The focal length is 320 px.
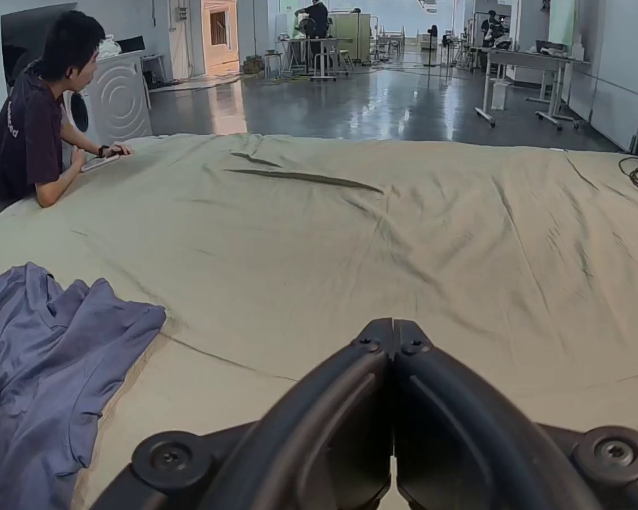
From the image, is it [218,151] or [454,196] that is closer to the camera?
[454,196]

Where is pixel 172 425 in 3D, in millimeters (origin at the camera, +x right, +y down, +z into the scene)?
(-152, 175, 285)

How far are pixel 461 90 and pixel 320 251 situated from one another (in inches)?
177.35

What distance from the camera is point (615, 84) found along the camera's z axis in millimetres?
1707

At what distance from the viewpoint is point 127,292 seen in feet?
1.448

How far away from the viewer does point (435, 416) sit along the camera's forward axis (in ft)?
0.236

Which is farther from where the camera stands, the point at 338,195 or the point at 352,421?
the point at 338,195

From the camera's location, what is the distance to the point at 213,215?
0.605 metres

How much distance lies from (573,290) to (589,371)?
135 mm

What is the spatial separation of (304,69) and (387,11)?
2.130m

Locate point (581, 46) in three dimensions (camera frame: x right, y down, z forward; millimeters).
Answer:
(2683, -2094, 2055)

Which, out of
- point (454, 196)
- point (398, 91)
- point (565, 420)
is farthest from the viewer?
point (398, 91)

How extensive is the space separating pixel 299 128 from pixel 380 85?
2.248 meters

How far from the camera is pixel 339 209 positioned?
1.915ft

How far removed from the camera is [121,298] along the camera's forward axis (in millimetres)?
433

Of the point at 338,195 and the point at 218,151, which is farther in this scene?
the point at 218,151

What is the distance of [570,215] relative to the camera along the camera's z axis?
1.568ft

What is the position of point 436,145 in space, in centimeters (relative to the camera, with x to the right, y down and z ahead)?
(32.4, -30.4, 82.0)

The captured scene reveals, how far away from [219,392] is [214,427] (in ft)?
0.130

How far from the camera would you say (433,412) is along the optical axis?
0.073 meters

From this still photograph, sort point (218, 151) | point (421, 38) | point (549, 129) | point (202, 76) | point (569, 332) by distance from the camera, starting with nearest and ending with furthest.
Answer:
point (569, 332) < point (218, 151) < point (549, 129) < point (421, 38) < point (202, 76)

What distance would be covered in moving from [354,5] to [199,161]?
263.50 inches

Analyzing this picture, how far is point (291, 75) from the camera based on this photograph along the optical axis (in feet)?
18.190
